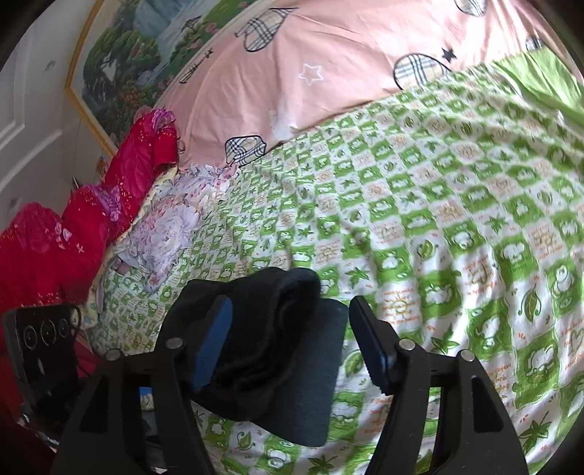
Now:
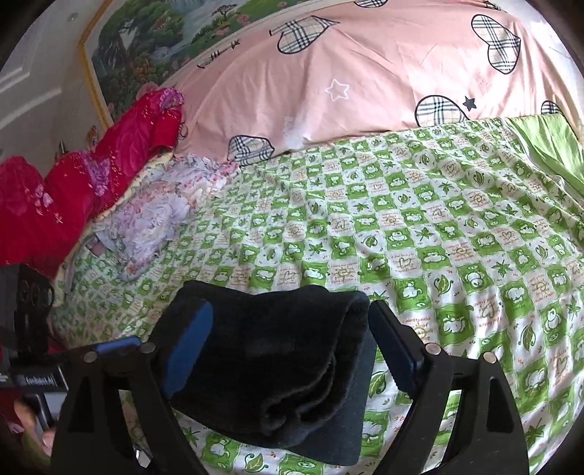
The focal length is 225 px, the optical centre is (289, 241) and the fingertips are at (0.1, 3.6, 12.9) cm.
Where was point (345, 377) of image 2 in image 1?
[288, 352]
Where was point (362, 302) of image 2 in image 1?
[305, 280]
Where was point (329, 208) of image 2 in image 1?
[316, 191]
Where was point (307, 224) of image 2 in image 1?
[297, 210]
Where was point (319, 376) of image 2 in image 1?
[260, 351]
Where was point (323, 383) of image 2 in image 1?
[268, 357]
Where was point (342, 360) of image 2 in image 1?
[291, 336]
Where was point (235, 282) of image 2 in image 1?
[236, 276]
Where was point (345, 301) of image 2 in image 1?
[283, 279]
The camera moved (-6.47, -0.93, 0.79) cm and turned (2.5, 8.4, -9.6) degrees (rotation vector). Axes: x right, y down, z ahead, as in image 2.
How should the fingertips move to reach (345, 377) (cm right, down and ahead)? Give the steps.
Match in image 1: (288, 352)
Lens distortion: too large to triangulate
Depth by eye ≈ 11.4 cm
Right of the camera ≈ 3.4 cm
Down from the camera ≈ 8.2 cm
Offset = (right, down, depth) - fingertips = (3.4, 8.2, 11.4) - (0.1, 3.6, 12.9) = (3.3, 4.6, -1.5) cm
Between the fingers? no
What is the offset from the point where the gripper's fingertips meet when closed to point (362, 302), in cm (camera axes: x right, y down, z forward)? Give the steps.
Match in image 1: (305, 280)
Lens distortion: small
Without the rotation = (305, 280) rotated by (-2.5, -8.4, 9.6) degrees = (264, 290)
Shift in x = 264 - 362 = -98 px
Pixels from centre = 264 - 289 = -25 px
Depth = (focal length * move right - pixels from centre * move ahead) / shift = (225 * (-6.47) - (-25) * 0.79) / (-98) = (-1455.75 - (-19.75)) / (-98) = -1436 / (-98) = 14.7 cm
Right of the camera ≈ 5.1 cm
Down from the camera ≈ 4.3 cm
Offset = (right, down, depth) - fingertips = (5.1, 4.3, 14.7) - (0.1, 3.6, 12.9) = (5.0, 0.7, 1.8) cm
Between the fingers? no
